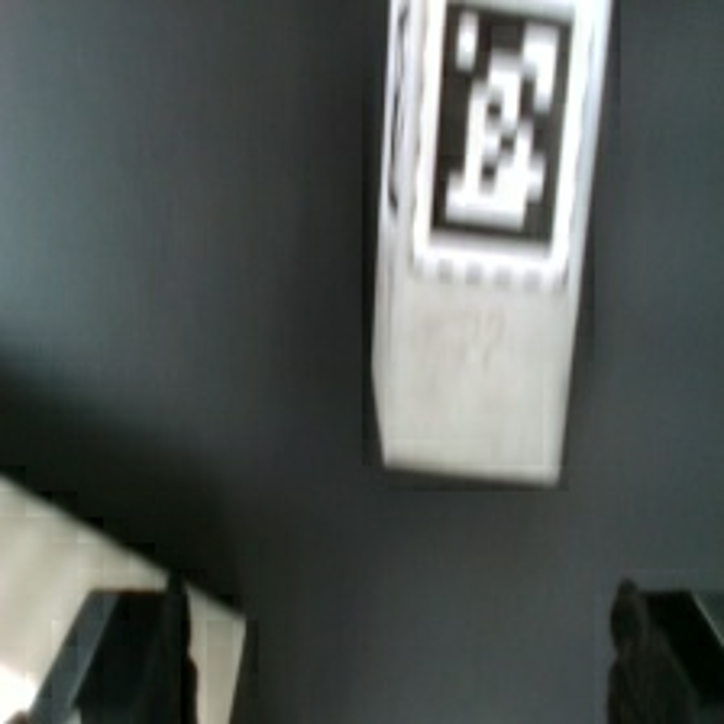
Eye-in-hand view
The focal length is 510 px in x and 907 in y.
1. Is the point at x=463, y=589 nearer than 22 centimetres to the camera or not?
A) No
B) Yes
B) Yes
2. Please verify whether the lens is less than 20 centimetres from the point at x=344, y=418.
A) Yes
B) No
A) Yes
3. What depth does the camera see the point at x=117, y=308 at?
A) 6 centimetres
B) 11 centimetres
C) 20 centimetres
B) 11 centimetres
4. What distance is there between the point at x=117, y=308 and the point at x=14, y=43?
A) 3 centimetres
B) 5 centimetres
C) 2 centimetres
A) 3 centimetres
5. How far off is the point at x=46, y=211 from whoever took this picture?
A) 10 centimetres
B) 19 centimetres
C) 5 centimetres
A) 10 centimetres
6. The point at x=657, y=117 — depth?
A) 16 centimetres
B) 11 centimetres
B) 11 centimetres
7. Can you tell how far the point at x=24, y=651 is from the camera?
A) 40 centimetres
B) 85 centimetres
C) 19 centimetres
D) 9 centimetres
D) 9 centimetres
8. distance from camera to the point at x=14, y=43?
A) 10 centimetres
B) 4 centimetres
A) 10 centimetres
